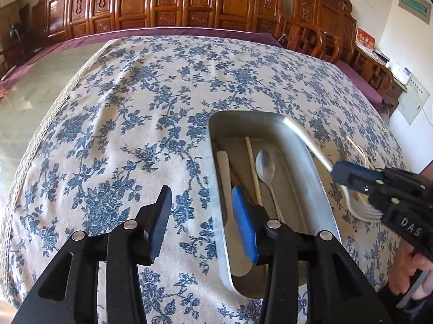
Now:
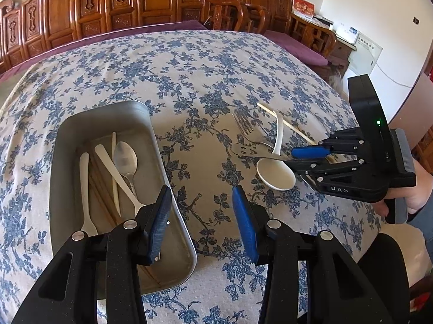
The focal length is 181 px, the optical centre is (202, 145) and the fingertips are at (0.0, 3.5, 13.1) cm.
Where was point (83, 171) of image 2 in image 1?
[224, 169]
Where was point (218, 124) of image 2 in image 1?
[324, 149]
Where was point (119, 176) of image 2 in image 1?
[257, 180]
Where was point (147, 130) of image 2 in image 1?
[280, 143]
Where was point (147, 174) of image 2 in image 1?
[282, 184]
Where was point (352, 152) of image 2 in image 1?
[414, 193]
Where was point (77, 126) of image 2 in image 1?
[221, 123]
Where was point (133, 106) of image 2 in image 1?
[275, 119]
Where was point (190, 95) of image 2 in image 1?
[301, 117]
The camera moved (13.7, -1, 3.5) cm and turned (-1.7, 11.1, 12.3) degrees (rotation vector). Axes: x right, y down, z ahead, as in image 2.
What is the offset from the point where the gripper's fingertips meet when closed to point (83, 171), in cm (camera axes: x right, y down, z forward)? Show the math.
In image 1: (224, 169)
Lens distortion: too large to triangulate
Depth ≈ 19.0 cm
Right of the camera ≈ -14.9 cm
Down from the camera ≈ 3.3 cm
Offset = (right, down, depth) - fingertips = (-14.9, 3.3, 19.0) - (0.0, 3.5, 13.1) = (-14.9, -0.2, 5.9) cm
Is that point where the fingertips would close? no
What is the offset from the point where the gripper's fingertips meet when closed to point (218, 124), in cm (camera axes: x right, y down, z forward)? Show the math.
In image 1: (324, 149)
Lens distortion: too large to triangulate
Depth ≈ 27.7 cm
Right of the camera = (x - centre x) * depth / focal length = (218 - 202) * 27.7 / 181 = 2.4 cm
Down from the camera = (y - centre y) * depth / focal length = (124 - 145) * 27.7 / 181 = -3.2 cm
Offset = (right, down, depth) - fingertips = (2.4, -3.2, 27.7) - (0.0, 3.5, 13.1) = (2.4, -6.7, 14.6) cm
Is that point where the fingertips would close? no
